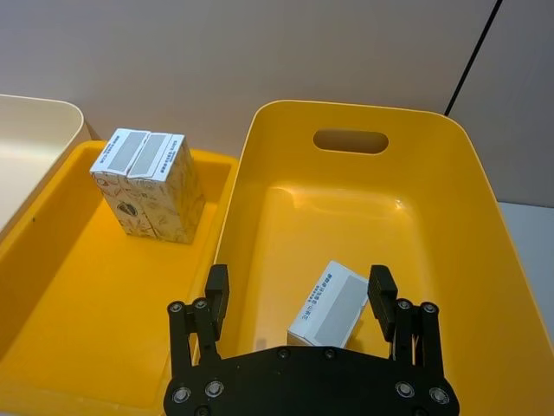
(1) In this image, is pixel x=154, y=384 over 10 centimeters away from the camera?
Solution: Yes
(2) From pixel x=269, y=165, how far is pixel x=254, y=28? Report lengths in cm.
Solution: About 14.5 centimeters
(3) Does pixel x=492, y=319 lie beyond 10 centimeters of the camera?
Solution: Yes
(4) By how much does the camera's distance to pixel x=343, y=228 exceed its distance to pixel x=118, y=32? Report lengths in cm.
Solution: About 6.5 centimeters
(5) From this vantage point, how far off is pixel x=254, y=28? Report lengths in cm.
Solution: About 30.2 centimeters
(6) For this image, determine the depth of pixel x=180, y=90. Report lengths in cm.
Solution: About 36.3 centimeters
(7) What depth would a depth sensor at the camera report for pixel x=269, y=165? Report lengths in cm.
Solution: About 39.3 centimeters
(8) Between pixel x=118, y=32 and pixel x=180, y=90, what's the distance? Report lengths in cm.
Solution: About 7.6 centimeters
